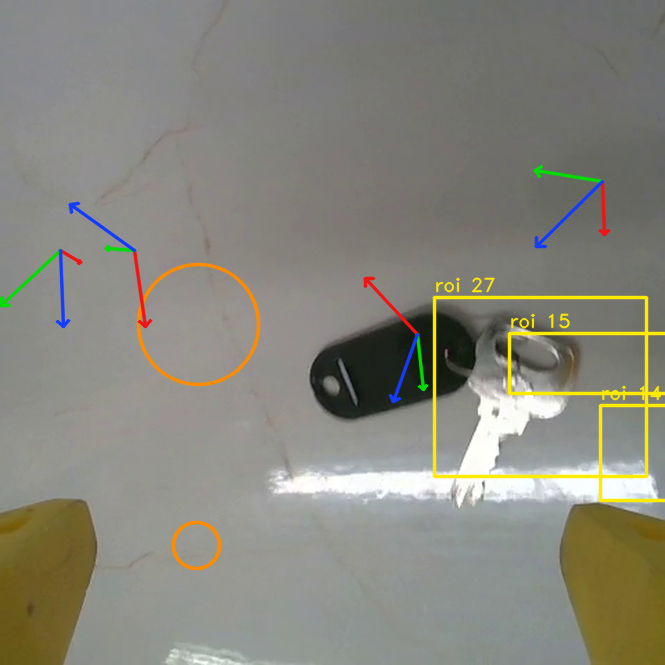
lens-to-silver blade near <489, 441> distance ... 14.0 centimetres
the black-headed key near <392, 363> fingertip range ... 5.9 centimetres
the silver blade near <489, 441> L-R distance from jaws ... 4.2 centimetres right
